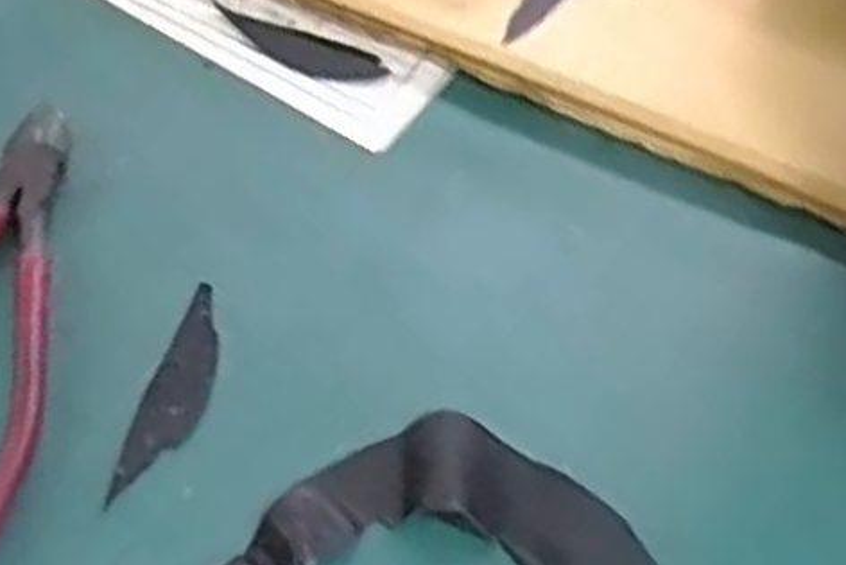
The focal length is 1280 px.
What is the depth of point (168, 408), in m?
0.382
